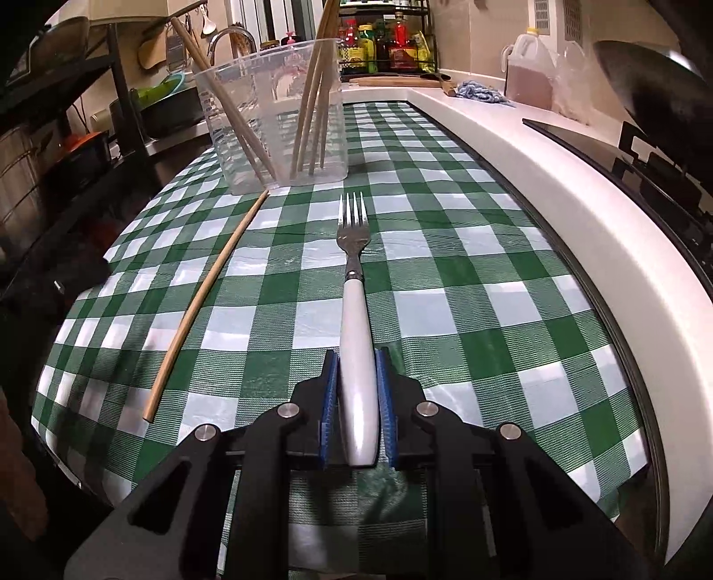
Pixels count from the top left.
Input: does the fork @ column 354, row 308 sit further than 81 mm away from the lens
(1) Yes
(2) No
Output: (1)
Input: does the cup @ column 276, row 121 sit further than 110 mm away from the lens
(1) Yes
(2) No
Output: (1)
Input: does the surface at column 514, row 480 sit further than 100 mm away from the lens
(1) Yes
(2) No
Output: (2)
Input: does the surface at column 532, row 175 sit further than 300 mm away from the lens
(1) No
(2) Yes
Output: (1)
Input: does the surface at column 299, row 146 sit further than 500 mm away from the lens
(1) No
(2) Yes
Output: (1)
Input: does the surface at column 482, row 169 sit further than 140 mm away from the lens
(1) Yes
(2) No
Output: (1)
